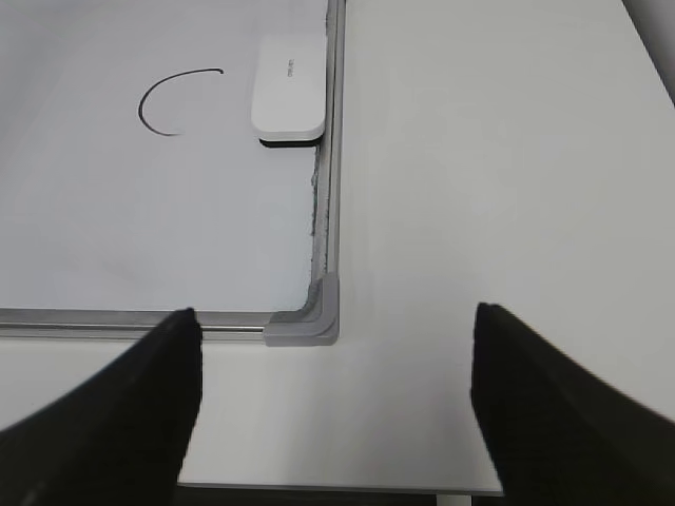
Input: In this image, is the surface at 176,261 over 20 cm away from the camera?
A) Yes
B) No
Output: A)
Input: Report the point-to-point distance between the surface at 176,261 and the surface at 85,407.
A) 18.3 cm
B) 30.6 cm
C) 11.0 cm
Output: B)
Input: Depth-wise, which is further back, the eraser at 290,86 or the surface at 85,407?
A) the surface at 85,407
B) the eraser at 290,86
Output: B)
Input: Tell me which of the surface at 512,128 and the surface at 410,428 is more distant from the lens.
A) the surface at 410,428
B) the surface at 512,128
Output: B)
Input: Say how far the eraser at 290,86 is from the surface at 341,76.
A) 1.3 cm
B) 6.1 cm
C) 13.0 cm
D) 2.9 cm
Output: B)
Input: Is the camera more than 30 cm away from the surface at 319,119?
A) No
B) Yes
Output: B)
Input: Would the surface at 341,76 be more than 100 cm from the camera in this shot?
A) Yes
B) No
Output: B)
